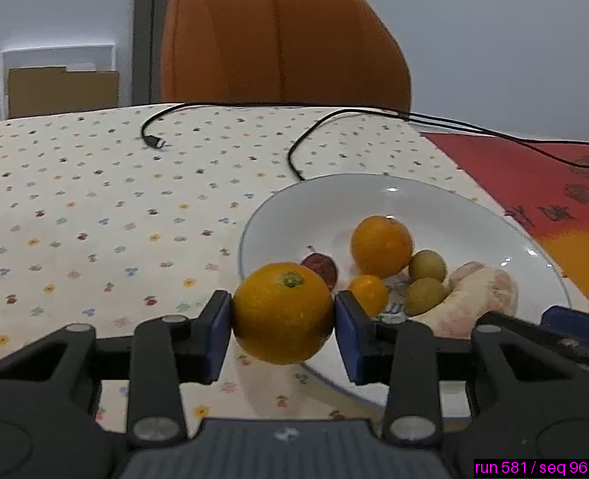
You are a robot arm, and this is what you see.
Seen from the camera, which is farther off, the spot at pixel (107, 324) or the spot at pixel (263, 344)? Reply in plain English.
Between the spot at pixel (263, 344) and the spot at pixel (107, 324), the one that lies farther from the camera is the spot at pixel (107, 324).
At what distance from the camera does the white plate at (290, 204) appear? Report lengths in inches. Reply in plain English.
The distance between the lens and the white plate at (290, 204) is 11.4 inches.
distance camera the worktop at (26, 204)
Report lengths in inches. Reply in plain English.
The range from the camera to the worktop at (26, 204) is 11.7 inches.
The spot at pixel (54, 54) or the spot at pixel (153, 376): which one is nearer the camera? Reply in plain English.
Looking at the spot at pixel (54, 54) and the spot at pixel (153, 376), what sits nearer the lens is the spot at pixel (153, 376).
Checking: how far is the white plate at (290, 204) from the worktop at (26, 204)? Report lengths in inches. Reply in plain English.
From the white plate at (290, 204) to the worktop at (26, 204) it is 8.2 inches.
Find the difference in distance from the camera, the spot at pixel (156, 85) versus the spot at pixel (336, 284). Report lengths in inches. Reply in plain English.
Along the optical axis, the spot at pixel (156, 85) is offset behind the spot at pixel (336, 284) by 50.5 inches.
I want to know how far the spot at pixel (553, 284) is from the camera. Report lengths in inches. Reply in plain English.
The spot at pixel (553, 284) is at a depth of 9.9 inches.
